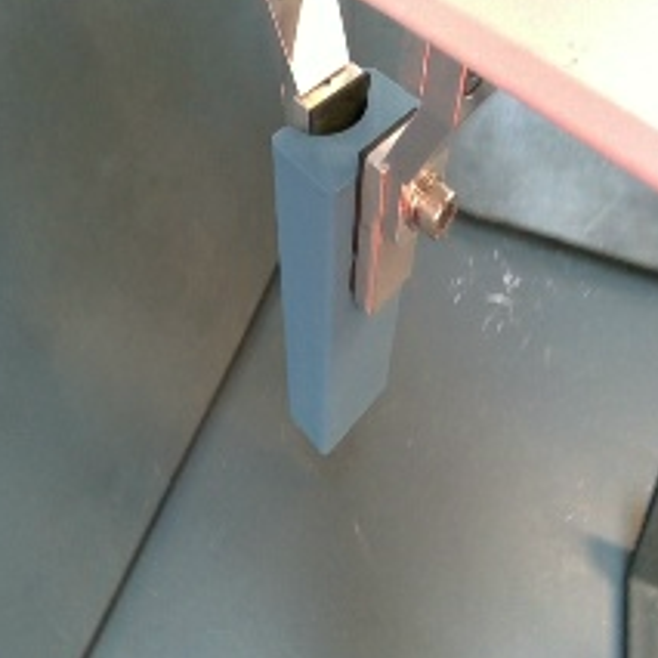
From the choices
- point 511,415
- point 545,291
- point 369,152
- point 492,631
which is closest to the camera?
point 369,152

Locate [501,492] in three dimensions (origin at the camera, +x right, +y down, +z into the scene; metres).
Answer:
(0.084, 0.060, 0.234)

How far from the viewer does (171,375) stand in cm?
23.7

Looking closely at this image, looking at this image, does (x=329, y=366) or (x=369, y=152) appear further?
(x=329, y=366)

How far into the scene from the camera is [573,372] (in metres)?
0.267

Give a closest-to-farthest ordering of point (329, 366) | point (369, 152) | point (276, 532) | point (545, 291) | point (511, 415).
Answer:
1. point (369, 152)
2. point (329, 366)
3. point (276, 532)
4. point (511, 415)
5. point (545, 291)

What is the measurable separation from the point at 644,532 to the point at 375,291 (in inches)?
6.00

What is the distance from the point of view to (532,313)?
0.941 feet

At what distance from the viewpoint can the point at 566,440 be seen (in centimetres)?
24.7

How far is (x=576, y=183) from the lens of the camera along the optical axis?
0.978ft

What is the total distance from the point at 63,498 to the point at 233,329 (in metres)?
0.106

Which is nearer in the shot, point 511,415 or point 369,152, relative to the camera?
point 369,152

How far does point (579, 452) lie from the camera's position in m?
0.244

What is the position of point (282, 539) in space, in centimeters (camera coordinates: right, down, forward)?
(-2.2, 7.4, 22.3)

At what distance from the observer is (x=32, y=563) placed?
0.602 feet

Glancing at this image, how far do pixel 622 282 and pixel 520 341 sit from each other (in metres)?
0.079

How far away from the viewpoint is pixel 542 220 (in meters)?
0.305

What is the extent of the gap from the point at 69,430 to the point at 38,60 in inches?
4.89

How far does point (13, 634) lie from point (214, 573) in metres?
0.078

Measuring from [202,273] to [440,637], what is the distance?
0.578ft

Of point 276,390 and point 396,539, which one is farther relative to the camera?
point 276,390

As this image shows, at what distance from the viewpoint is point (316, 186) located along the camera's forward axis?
13.1cm

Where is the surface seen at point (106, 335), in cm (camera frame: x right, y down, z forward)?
(-10.1, 0.2, 21.7)
